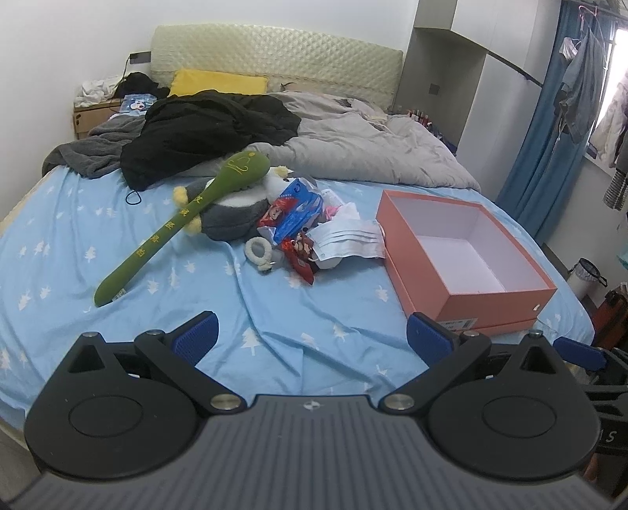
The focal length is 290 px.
**Question:** What depth would a depth sensor at the camera report for point (285, 47)? Measure in inches.
**Answer:** roughly 66.3 inches

**Question:** Which is at a greater distance from the camera, the black garment at (204, 130) or the grey-and-white plush toy at (232, 214)?
**Answer:** the black garment

**Question:** Estimate how far from the lens the blue tree-print sheet at (274, 314) is. Measure in inches.
**Answer:** roughly 18.2 inches

**Question:** Does the long green plush stick at (172, 227) sit beyond the 8.7 inches mark from the camera? Write 1 for yes and 0 for no.
**Answer:** 1

**Question:** Which object, the yellow pillow at (218, 82) or the blue tissue pack at (300, 209), has more distance to the camera?
**Answer:** the yellow pillow

**Question:** In terms of depth, which comes first from the camera: point (466, 71) or the white face mask at (347, 239)?
**Answer:** the white face mask at (347, 239)

**Question:** Relative to the camera, is point (384, 386) farther off than point (178, 52)? Write 1 for yes and 0 for no.
**Answer:** 0

